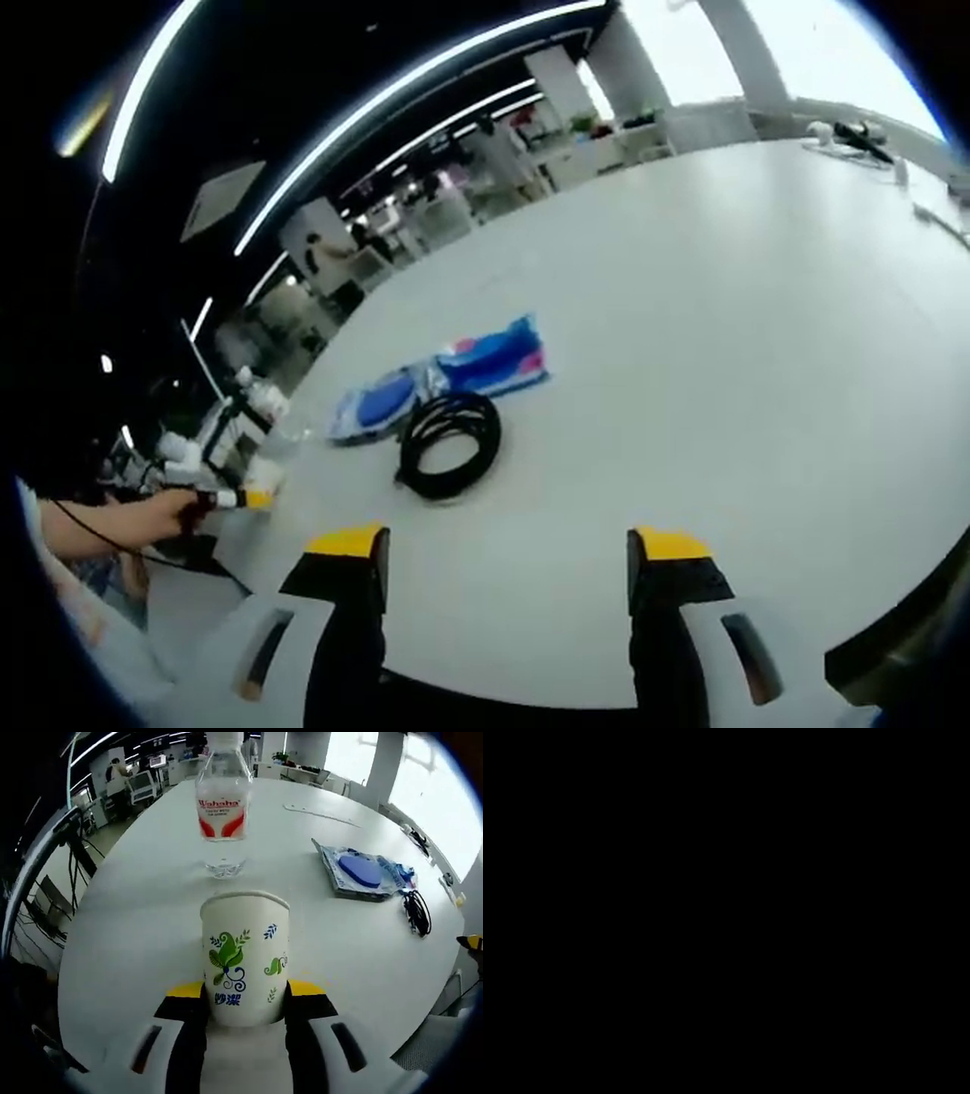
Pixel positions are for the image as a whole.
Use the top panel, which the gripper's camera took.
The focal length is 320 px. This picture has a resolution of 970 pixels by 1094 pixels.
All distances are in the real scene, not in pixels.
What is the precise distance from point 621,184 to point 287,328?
5.031m

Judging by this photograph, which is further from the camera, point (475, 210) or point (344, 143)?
point (344, 143)

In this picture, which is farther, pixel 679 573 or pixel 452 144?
pixel 452 144

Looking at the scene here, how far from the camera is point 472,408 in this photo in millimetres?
307

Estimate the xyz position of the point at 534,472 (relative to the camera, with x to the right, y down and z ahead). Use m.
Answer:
(0.025, 0.071, 0.236)

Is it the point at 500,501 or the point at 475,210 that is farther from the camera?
the point at 475,210

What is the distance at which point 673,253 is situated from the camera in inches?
13.93

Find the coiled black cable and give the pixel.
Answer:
(449, 443)

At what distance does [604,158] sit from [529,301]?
3133 millimetres

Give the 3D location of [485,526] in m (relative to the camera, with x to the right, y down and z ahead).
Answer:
(-0.011, 0.110, 0.219)

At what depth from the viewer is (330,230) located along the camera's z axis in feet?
13.206

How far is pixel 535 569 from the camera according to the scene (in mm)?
177

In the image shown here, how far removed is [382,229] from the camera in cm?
319.2

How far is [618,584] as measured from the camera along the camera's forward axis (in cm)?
14.6

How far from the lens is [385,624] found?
0.604ft

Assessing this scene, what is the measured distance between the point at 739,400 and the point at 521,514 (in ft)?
0.582

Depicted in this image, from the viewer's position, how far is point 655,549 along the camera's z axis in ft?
0.259

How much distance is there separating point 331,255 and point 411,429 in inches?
131.74
